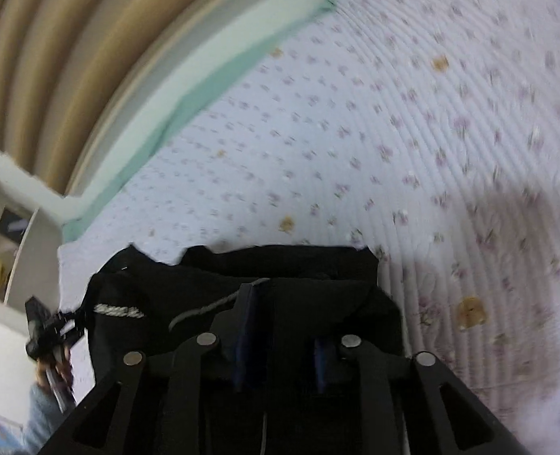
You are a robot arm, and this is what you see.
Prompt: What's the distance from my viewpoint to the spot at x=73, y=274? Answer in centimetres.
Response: 88.9 cm.

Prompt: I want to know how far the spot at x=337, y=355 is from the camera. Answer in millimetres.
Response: 77 mm.

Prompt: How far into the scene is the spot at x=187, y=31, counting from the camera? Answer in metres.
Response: 0.412 m.

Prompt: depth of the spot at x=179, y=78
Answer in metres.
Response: 0.519 m.

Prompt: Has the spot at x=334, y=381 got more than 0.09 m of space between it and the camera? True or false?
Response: False.

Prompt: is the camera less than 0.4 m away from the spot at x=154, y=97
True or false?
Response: False.

